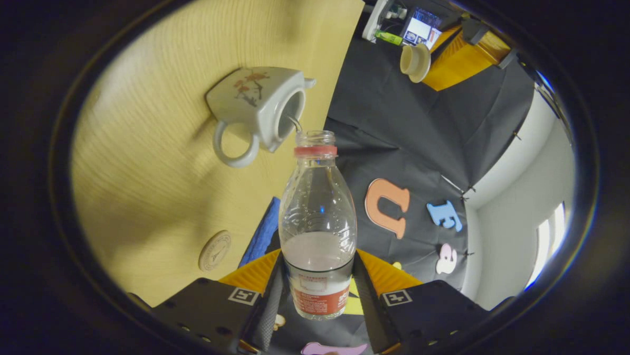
Input: distance from the surface at (439,282) to the surface at (305,291)?
Output: Approx. 95mm.
Input: Camera-wise, the surface at (312,261) or the surface at (389,182), which is closer?
Output: The surface at (312,261).
Input: Based on this photo, what's the distance between the surface at (309,278) and the surface at (244,293)?
Output: Approx. 53mm.
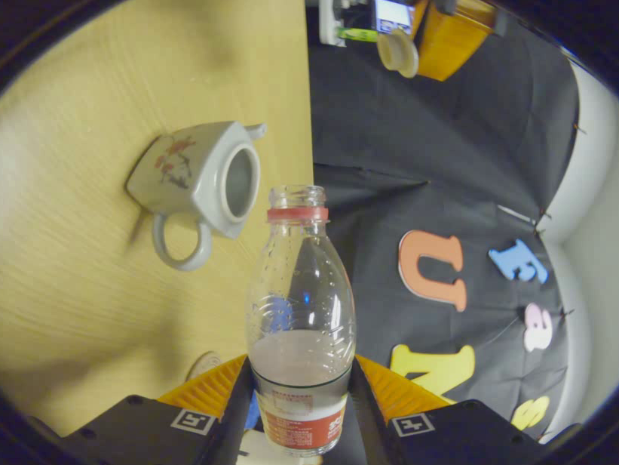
Input: distance from the surface at (255,361) to the surface at (363,367)?
Output: Approx. 58mm.
Input: Camera-wise, the surface at (448,382) or the surface at (255,361), which is closer?
Output: The surface at (255,361).
Input: Based on this photo, what's the distance between the surface at (315,449) and the surface at (287,392)?
Output: Approx. 67mm.
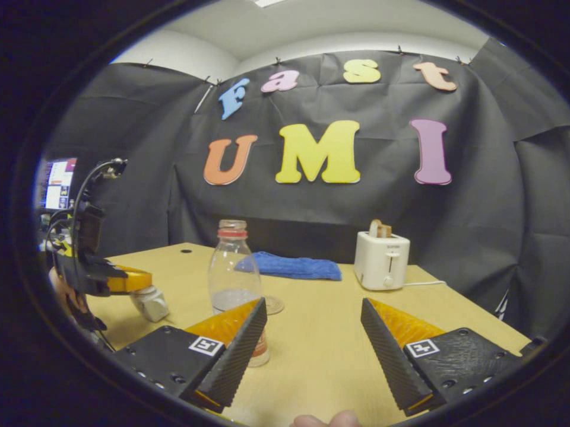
Input: distance from the surface at (440,170) to the surface at (387,119)?
Output: Approx. 335mm.
Input: Camera-wise, the surface at (309,208) or the surface at (209,176), which is closer?
Output: The surface at (309,208).
Input: Based on this photo, what's the distance between the surface at (176,166) and the surface at (209,176)?
Output: Approx. 327mm.
